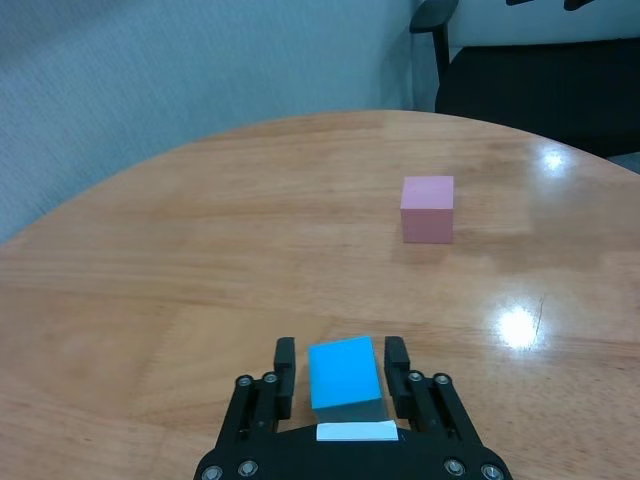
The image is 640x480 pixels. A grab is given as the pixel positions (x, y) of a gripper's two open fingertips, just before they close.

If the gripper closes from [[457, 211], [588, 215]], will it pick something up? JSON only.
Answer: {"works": false, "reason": "finger_hits_object"}

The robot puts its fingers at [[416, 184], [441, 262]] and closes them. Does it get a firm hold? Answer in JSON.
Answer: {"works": true}

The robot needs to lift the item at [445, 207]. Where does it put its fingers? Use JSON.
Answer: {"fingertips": [[387, 219], [471, 219]]}

